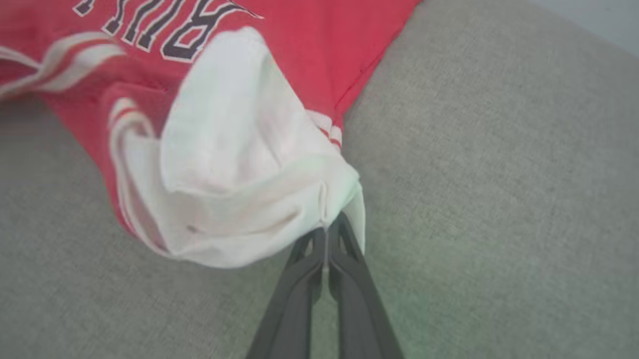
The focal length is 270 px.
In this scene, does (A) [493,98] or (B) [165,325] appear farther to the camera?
(A) [493,98]

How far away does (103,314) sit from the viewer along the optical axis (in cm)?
13.6

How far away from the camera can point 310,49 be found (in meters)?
0.17

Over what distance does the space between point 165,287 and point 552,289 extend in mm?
203

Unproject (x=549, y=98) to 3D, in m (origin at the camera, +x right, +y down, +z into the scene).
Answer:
(0.162, -0.057, 0.188)

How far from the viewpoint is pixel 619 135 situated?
18.4 centimetres

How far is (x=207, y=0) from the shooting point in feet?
0.57

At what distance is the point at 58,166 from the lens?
0.505 ft

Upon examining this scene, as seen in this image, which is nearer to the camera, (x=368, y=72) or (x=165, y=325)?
(x=165, y=325)

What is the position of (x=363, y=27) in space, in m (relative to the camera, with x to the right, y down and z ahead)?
(0.029, -0.102, 0.180)

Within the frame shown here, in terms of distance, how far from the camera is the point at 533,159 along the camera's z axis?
0.554 ft

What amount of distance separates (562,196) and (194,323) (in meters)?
0.22

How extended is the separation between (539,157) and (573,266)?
0.215 ft

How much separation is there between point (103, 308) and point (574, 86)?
33.3 centimetres

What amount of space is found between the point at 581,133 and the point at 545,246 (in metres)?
0.09

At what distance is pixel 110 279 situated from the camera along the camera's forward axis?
0.14m

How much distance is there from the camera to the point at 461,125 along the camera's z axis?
0.17 m

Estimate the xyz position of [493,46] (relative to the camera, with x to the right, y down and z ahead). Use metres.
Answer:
(0.130, -0.100, 0.201)

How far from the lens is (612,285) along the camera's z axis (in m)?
0.15

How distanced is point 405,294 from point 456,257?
0.112ft
